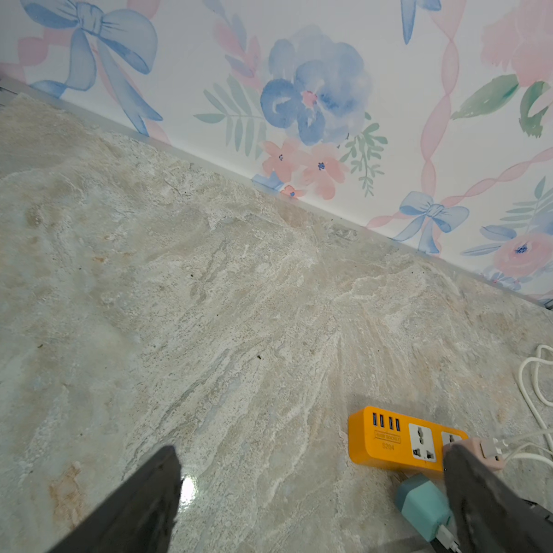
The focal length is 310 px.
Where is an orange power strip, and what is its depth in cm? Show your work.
Location: (392, 440)
Edges: (398, 469), (411, 417)
Apparent size = √((411 - 398)² + (469 - 417)²) = 54 px
True size ≈ 5.6 cm
Depth = focal length × true size / apparent size = 310 × 5.6 / 54 = 32.1 cm
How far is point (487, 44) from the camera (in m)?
0.401
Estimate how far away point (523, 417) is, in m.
0.512
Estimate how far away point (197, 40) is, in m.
0.383
